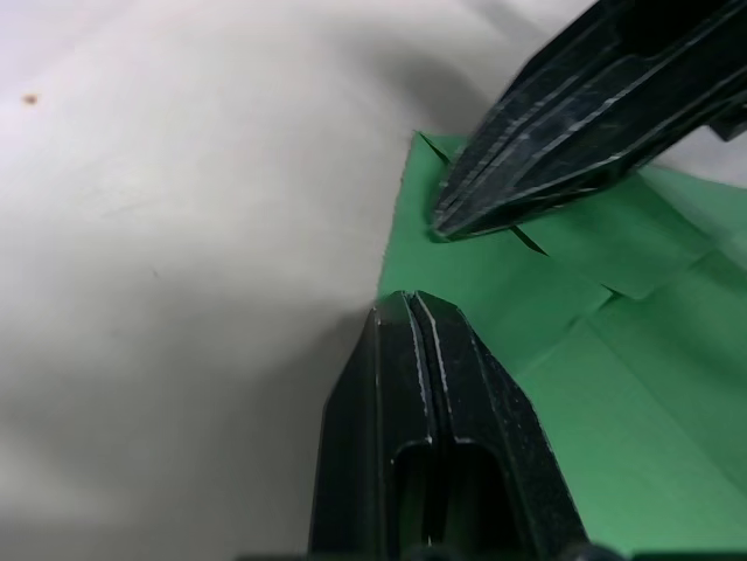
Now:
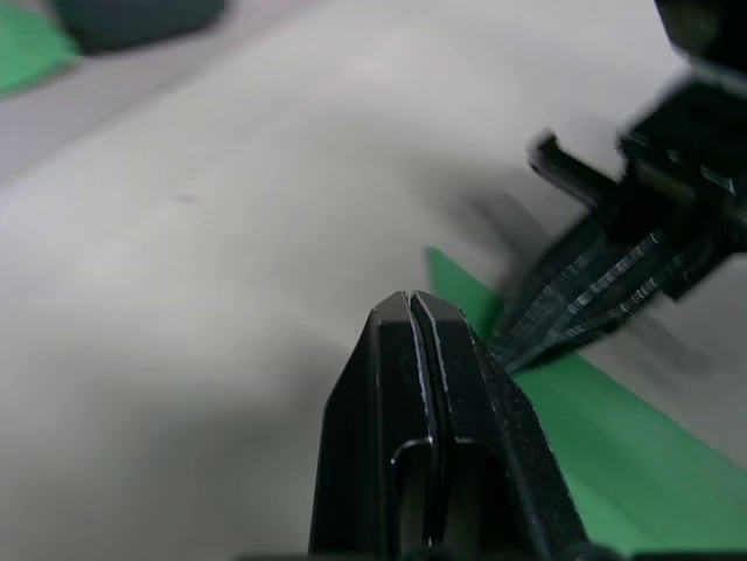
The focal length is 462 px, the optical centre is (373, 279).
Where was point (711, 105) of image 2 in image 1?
out of view
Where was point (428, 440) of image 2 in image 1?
on the gripper
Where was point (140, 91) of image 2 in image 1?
out of view
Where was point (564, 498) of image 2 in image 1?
on the gripper
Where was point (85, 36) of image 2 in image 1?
out of view
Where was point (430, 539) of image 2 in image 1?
on the gripper
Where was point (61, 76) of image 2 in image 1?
out of view
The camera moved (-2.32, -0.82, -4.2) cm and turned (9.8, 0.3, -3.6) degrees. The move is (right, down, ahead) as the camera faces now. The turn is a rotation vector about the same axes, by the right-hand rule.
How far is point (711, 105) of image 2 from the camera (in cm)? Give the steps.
Match in image 1: out of view, so can't triangulate
Depth ≈ 13.1 cm
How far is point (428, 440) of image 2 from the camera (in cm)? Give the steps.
Match in image 1: it moves with the camera, so can't triangulate
Depth ≈ 5.8 cm
